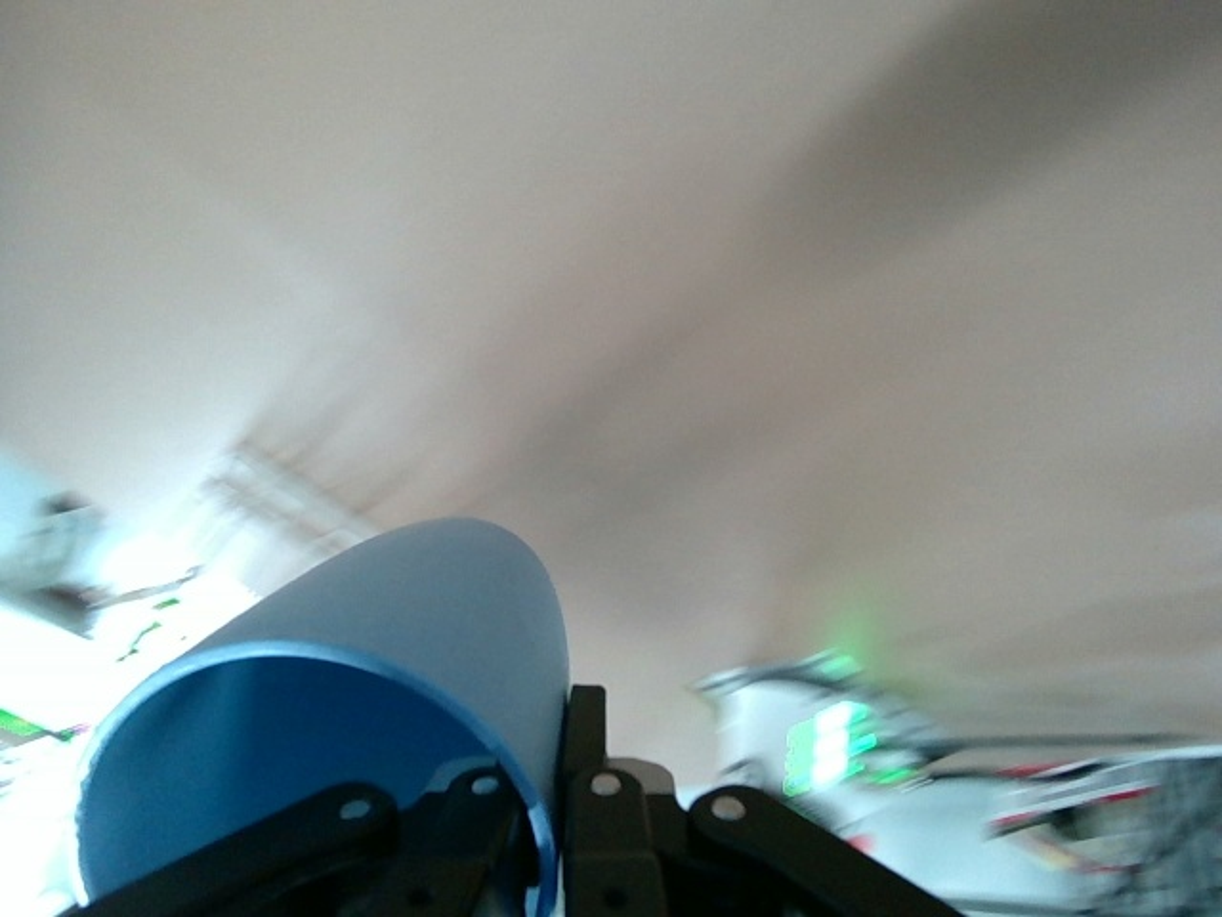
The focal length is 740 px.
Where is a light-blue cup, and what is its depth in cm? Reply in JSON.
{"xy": [405, 663], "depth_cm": 10.8}
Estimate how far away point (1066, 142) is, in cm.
33.8
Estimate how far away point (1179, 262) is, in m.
0.361
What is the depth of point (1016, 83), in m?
0.328
